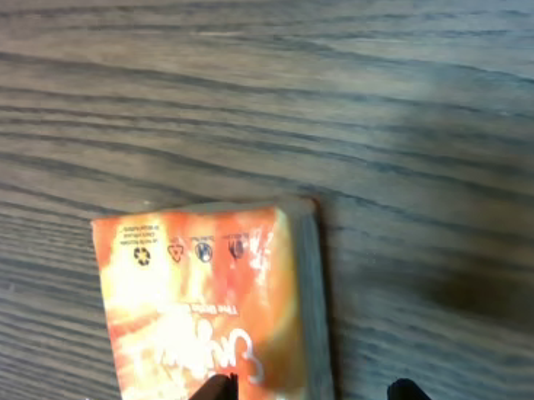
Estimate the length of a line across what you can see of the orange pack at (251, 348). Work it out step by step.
Actual size ≈ 5.3 cm
Opposite edges: (114, 362), (326, 341)
Size in pixels = √((326 - 114)² + (362 - 341)²) = 213 px
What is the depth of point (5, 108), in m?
0.15
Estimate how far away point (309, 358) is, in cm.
10.9
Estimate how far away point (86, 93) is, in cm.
13.8
